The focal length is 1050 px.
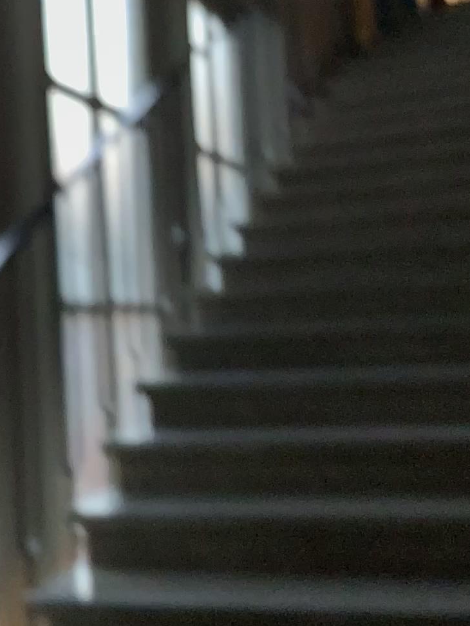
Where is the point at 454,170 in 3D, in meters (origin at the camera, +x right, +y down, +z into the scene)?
(1.00, -0.65, 4.85)

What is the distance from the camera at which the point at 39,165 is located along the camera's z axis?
11.4 ft

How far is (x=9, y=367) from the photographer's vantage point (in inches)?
135

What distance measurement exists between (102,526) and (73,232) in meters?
1.61

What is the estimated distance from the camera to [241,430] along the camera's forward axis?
334 cm

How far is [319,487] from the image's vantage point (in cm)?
309

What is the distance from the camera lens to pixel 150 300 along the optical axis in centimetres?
404

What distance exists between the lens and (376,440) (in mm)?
3189

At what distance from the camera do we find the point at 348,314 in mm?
3866

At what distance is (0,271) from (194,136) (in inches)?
79.0

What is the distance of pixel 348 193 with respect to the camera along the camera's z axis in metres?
4.86

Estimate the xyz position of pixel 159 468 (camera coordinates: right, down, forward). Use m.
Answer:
(-0.23, 0.48, 3.27)

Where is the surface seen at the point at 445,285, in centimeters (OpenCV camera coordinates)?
(77, -10, 395)

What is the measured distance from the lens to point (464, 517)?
2.91m
